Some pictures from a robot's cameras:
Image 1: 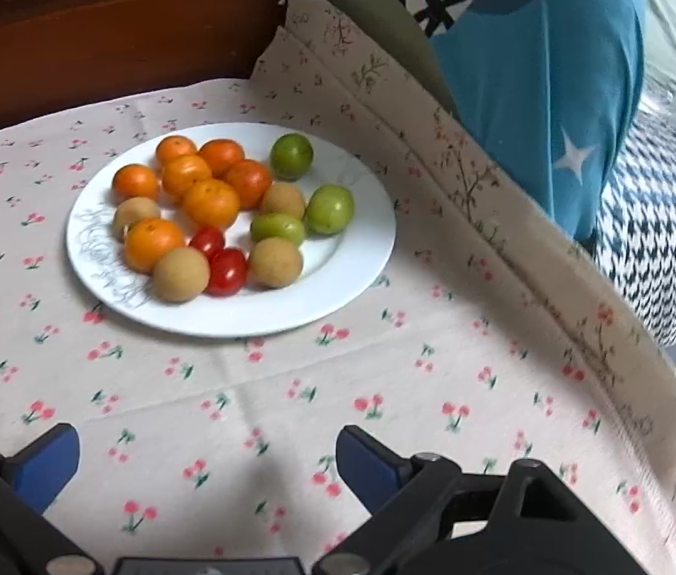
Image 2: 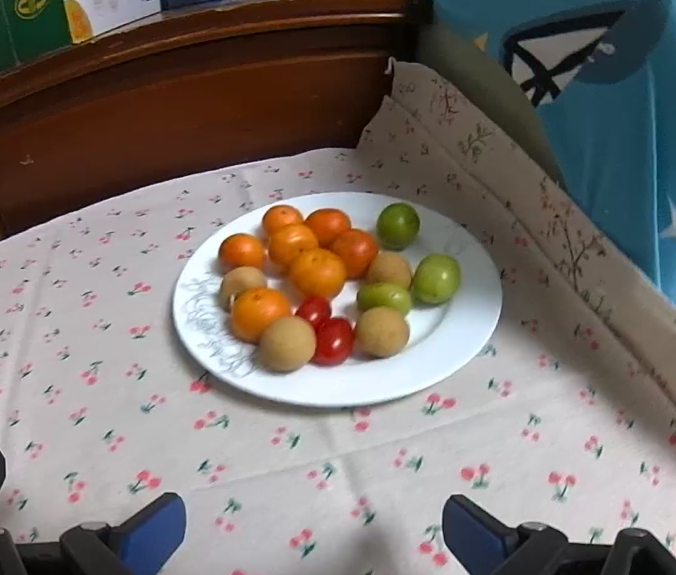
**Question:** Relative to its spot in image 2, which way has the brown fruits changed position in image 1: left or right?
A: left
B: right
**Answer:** A: left

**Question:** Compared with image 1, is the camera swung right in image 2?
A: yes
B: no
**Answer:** B: no

